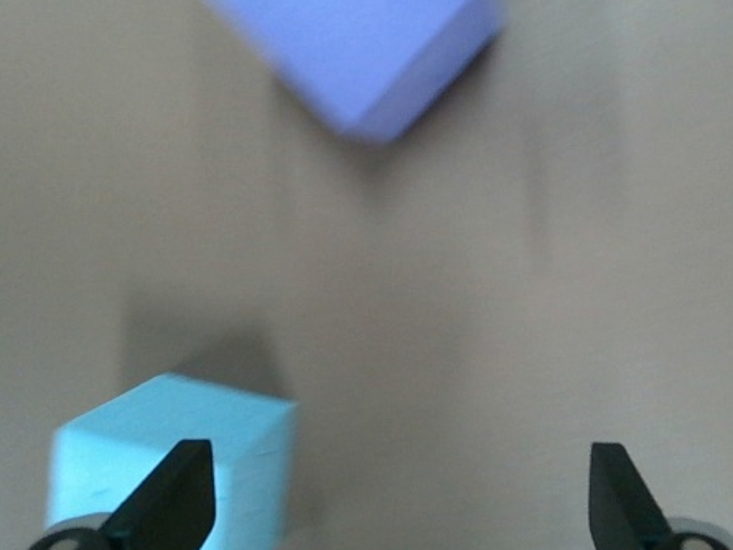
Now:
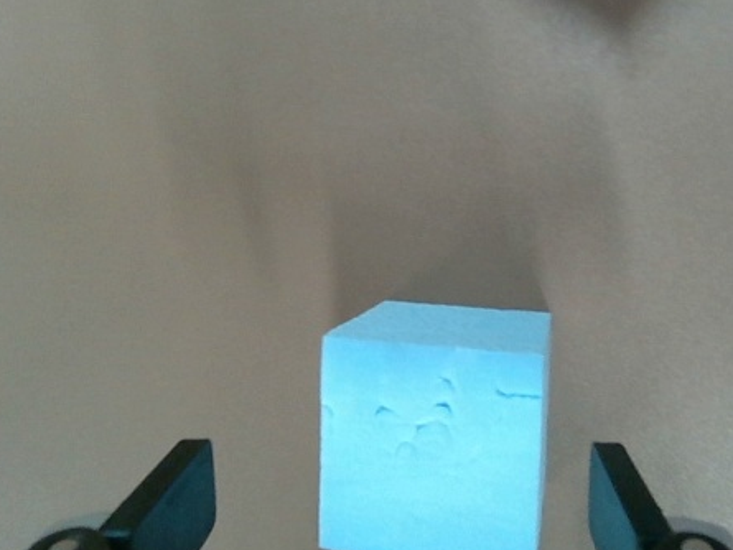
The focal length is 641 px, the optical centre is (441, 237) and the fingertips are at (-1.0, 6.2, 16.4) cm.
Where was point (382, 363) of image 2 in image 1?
[104, 455]
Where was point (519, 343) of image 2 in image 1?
[243, 431]
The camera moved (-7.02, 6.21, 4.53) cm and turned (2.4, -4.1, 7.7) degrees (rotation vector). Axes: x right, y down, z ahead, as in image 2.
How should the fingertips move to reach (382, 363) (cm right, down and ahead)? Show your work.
In image 1: (104, 455)
Lens distortion: small
Without the rotation = (104, 455) rotated by (-2.4, 4.1, -7.7) degrees = (188, 517)
Disparity in x = 188 − 382 = -194 px
Pixels from centre = 188 − 441 = -253 px
Depth = (focal length × move right − pixels from centre × move ahead) / disparity = (641 × (-7.02) − (-253) × 4.53) / (-194) = (-4499.82 − (-1146.09)) / (-194) = -3353.73 / (-194) = 17.3 cm
Right of the camera = (x − centre x) × depth / focal length = (382 − 441) × 17.3 / 641 = -1.6 cm
Down from the camera = (y − centre y) × depth / focal length = (363 − 237) × 17.3 / 641 = 3.4 cm
From the fingertips = (right, down, depth) − fingertips = (-1.6, 3.4, 17.3) − (-1.0, 6.2, 16.4) = (-0.6, -2.8, 0.9) cm
Between the fingers? no
